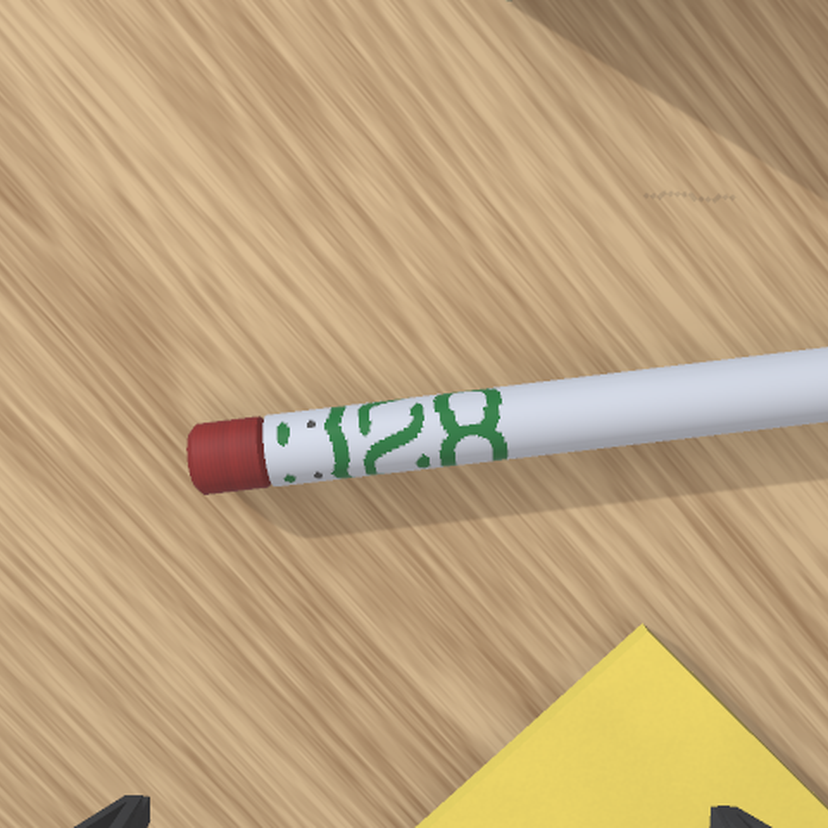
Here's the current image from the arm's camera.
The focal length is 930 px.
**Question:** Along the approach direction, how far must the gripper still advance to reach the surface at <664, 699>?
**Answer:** 0.4 inches

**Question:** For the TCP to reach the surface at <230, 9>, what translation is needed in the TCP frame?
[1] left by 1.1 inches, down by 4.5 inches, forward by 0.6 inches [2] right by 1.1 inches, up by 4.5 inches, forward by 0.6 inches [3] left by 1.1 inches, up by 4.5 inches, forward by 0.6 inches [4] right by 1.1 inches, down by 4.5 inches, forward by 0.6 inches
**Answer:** [3]

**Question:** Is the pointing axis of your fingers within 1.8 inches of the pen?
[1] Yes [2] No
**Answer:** [2]

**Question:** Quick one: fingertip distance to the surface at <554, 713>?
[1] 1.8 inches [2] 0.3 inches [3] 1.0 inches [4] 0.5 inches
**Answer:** [3]

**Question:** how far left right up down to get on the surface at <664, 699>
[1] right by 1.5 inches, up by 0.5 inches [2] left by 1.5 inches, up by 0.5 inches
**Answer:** [1]

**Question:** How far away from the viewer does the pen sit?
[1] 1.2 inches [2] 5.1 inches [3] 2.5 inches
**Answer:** [2]

